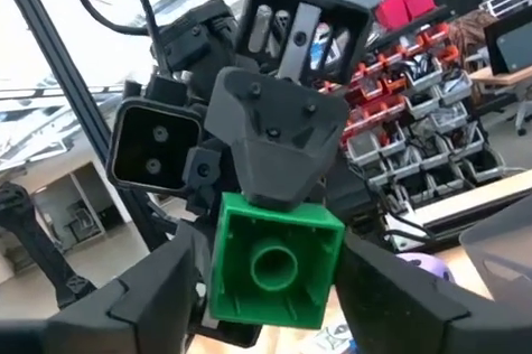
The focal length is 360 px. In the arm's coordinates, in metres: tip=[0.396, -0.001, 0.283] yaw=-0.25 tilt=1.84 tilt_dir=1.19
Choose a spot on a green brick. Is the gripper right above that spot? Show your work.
Green brick: at (276, 254)
Going straight down, the gripper lands at: (262, 245)
Gap right in the image ≈ 0.003 m
Gap up in the image ≈ -0.003 m
Image right, in the arm's axes = (cos(yaw), sin(yaw)) = (cos(-0.25), sin(-0.25)) = (0.969, -0.247)
Image up, in the arm's axes = (-sin(yaw), cos(yaw)) = (0.247, 0.969)
Move = gap right * image right + gap up * image up = 0.003 * (0.969, -0.247) + (-0.003) * (0.247, 0.969) = (0.002, -0.004) m
Goal = tip + move = (0.396, -0.001) + (0.002, -0.004) = (0.398, -0.005) m
Length of the move = sqrt(0.002^2 + (-0.004)^2) = 0.004 m
Lined up (within 0.02 m)? 0.004 < 0.02, so yes
